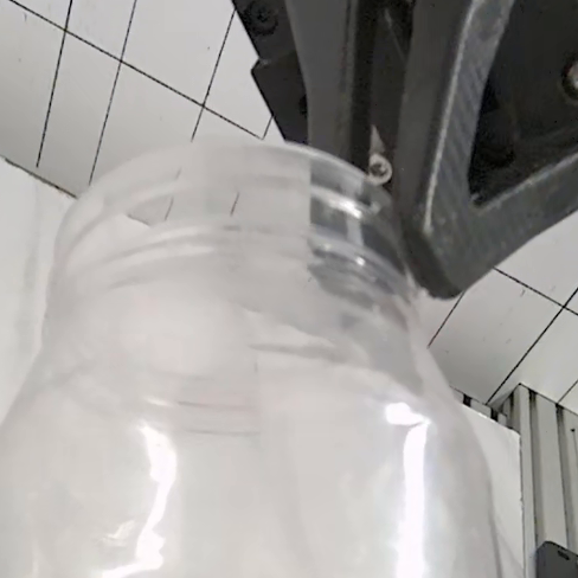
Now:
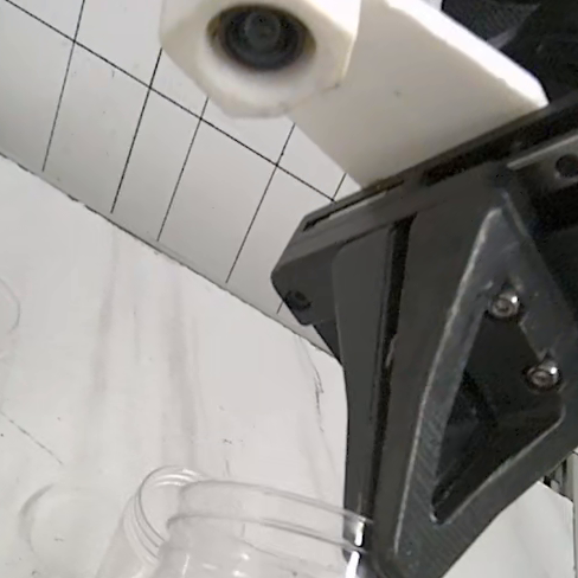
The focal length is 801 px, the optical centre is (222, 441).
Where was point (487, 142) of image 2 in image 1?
moved
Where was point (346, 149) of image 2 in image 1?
moved
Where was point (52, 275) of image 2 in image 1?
out of view
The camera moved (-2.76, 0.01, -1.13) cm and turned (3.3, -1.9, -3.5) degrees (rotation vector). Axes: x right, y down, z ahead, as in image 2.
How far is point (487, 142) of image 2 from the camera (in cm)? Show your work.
Match in image 1: it moved, so can't triangulate
Depth ≈ 18.5 cm
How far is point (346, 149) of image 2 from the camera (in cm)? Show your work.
Match in image 1: it moved, so can't triangulate
Depth ≈ 19.8 cm
